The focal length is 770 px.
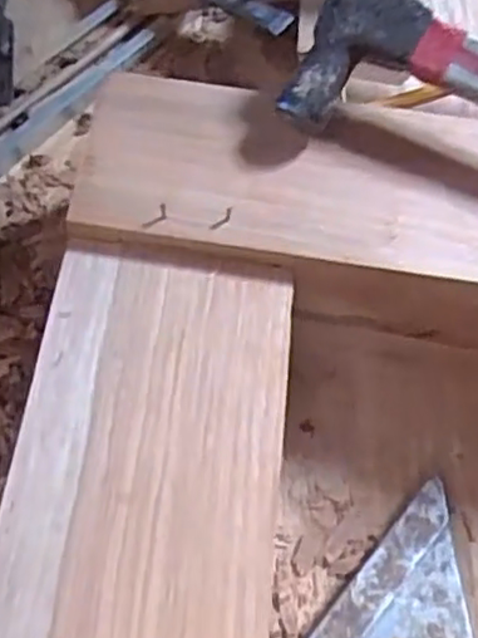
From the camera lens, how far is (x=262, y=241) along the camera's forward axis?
37.0cm

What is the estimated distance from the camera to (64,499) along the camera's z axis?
1.035 ft

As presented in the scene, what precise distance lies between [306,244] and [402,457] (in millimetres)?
139

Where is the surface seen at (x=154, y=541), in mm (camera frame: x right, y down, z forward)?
(-34, 88, 310)

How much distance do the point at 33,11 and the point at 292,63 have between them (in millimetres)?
196

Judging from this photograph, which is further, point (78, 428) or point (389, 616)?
point (389, 616)

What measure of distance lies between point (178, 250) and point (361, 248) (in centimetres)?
8.7

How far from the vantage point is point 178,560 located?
30.8cm

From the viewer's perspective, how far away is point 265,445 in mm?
338

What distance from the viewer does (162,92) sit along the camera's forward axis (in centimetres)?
40.3

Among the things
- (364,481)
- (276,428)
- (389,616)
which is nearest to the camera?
(276,428)

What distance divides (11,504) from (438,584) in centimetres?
21.2

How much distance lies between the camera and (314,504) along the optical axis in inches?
16.38

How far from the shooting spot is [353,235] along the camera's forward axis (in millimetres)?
375

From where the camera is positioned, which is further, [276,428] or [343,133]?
[343,133]

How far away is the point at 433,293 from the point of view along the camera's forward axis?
0.383 meters

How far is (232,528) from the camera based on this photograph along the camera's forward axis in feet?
1.041

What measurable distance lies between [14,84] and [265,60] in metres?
0.181

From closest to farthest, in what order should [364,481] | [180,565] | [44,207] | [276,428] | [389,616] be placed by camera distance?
[180,565]
[276,428]
[389,616]
[364,481]
[44,207]

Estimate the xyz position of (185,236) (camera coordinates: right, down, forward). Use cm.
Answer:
(-2.6, -3.9, 36.8)

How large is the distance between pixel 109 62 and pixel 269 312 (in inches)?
10.08

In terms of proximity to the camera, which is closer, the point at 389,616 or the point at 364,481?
the point at 389,616

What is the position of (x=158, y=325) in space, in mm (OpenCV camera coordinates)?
(-38, 3, 357)
